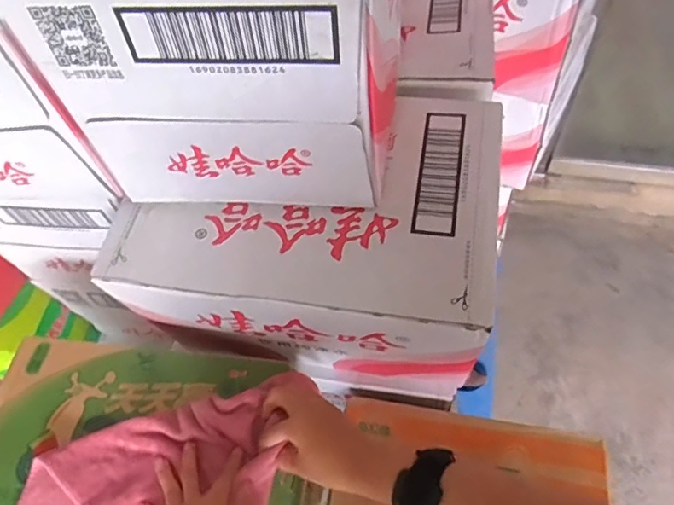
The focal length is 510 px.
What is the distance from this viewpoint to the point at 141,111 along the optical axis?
1.332 ft

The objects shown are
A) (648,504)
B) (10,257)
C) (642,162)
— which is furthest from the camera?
(642,162)

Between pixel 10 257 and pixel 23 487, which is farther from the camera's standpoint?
pixel 10 257

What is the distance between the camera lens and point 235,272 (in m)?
0.483

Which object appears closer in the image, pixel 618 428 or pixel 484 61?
pixel 484 61

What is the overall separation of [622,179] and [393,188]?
1277mm

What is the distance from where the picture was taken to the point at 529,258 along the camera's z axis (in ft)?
4.876

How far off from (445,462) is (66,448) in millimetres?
356

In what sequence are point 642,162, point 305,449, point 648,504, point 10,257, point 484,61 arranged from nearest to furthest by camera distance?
point 305,449, point 484,61, point 10,257, point 648,504, point 642,162

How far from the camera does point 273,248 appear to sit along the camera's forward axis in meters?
0.487

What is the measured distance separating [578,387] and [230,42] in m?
1.264

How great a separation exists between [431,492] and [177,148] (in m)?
0.347

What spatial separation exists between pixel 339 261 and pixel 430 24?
13.40 inches

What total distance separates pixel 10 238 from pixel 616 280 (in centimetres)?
141.1

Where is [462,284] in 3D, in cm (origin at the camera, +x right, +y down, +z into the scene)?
(11.0, 2.8, 44.6)

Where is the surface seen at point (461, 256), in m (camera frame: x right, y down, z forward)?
(0.112, 0.003, 0.459)

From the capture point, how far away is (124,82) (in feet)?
1.261

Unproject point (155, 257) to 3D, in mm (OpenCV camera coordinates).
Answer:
(-176, 5, 496)

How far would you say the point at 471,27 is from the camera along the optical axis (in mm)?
600

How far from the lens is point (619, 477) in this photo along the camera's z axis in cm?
120.5

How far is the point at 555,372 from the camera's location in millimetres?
1322

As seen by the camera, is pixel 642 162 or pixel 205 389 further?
pixel 642 162

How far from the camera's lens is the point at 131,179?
48.5 centimetres
